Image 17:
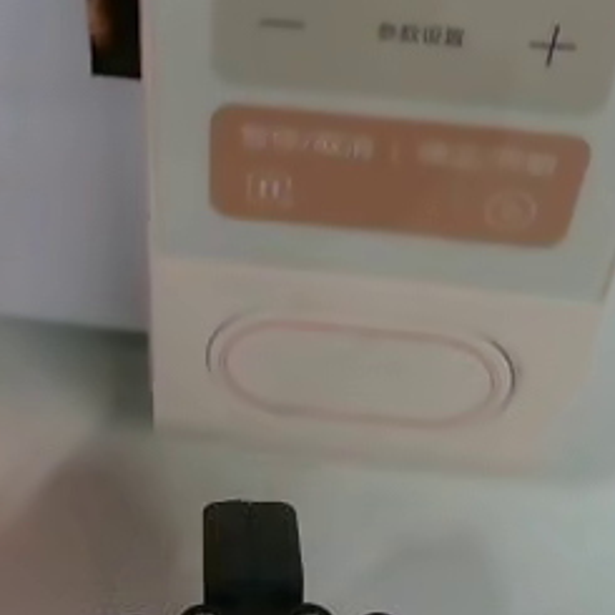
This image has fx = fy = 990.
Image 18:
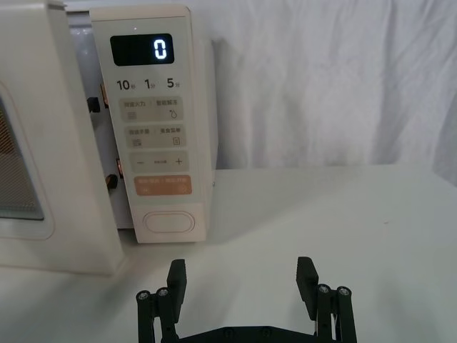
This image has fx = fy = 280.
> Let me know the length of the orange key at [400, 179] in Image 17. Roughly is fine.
The physical length of the orange key at [400, 179] in Image 17 comes to roughly 6 cm.
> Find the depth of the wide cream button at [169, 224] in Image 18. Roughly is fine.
The scene depth at the wide cream button at [169, 224] in Image 18 is 31 cm.
